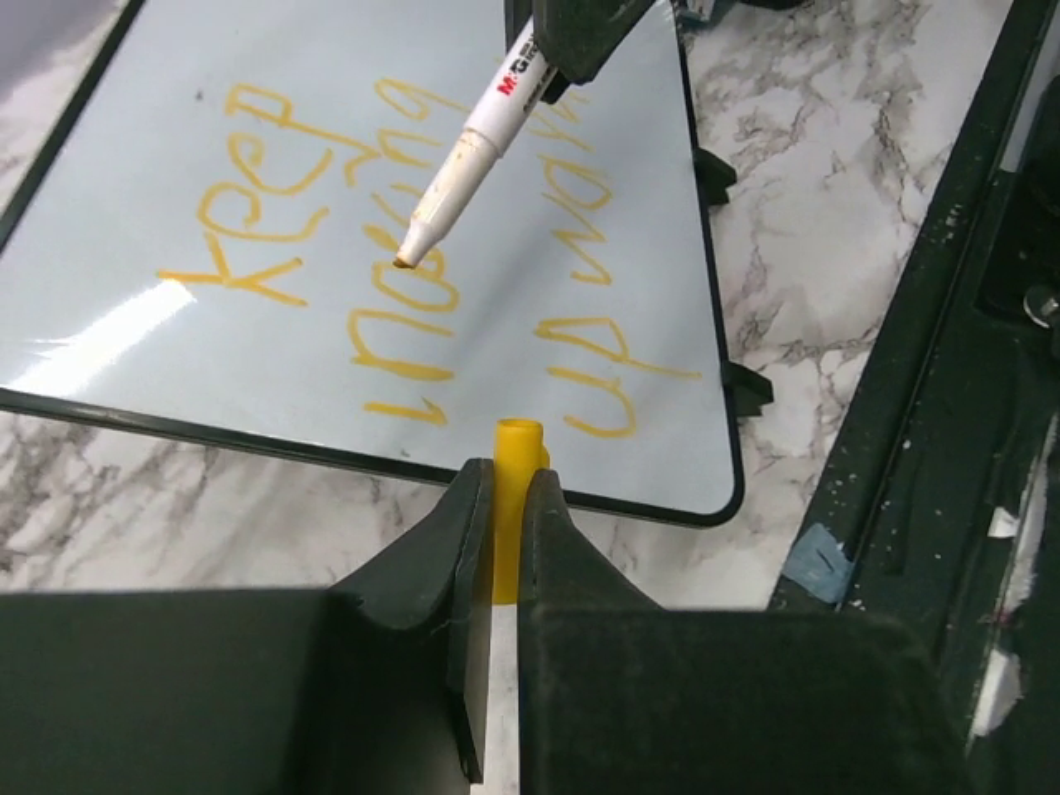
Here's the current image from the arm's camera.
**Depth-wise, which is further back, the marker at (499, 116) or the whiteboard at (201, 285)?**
The whiteboard.

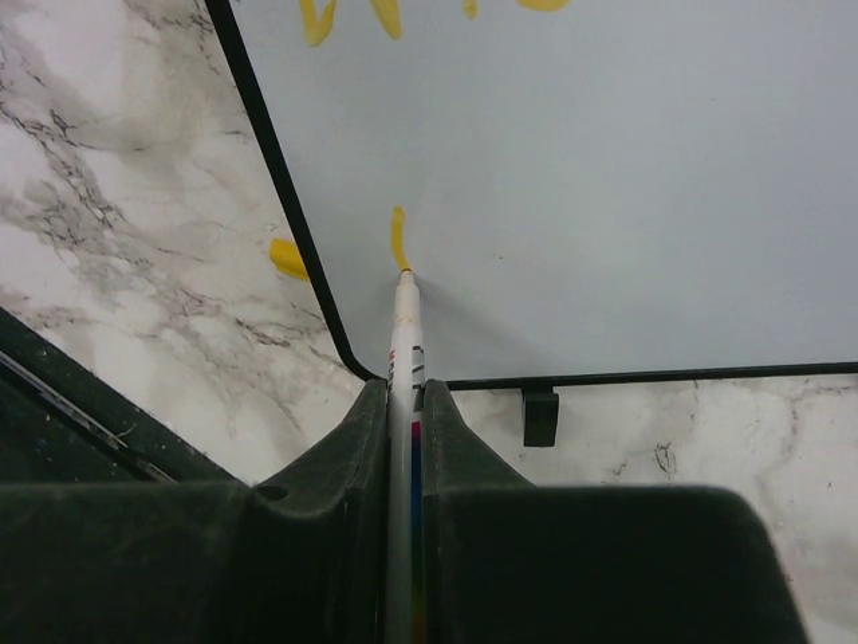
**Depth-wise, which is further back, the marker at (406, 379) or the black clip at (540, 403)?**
The black clip.

